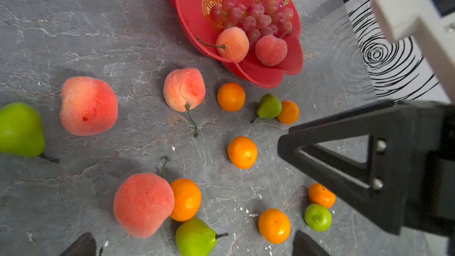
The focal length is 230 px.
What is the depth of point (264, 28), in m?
0.324
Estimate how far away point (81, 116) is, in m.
0.160
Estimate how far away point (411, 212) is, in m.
0.128
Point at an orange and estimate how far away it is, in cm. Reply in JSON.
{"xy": [185, 199], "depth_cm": 19.0}
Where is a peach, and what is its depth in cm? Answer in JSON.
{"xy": [143, 205], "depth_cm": 16.0}
